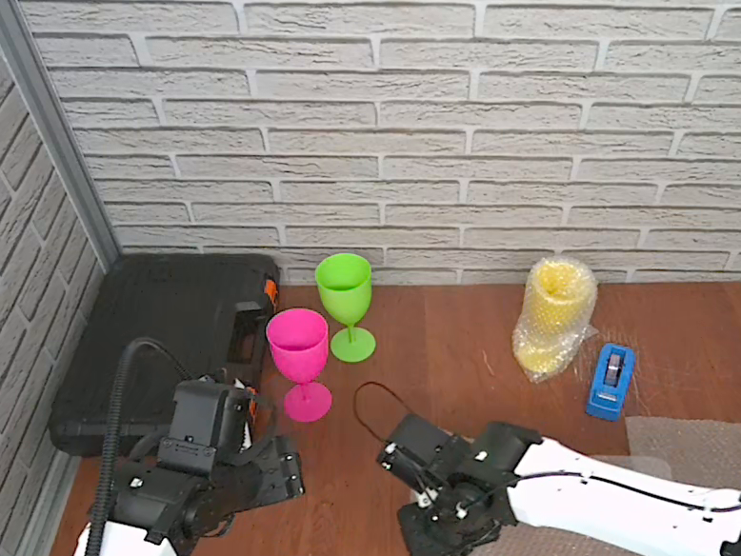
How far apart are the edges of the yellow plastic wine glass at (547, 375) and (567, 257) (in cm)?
18.8
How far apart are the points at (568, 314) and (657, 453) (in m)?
0.245
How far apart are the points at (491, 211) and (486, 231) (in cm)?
4.0
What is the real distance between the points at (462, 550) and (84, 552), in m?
0.385
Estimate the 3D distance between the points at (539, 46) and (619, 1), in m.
0.112
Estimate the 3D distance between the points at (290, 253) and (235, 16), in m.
0.408
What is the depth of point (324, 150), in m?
1.061
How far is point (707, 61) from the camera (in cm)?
94.8
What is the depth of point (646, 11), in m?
0.894
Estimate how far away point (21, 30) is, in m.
0.895
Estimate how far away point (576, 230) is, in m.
1.181
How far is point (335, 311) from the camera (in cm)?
103.8
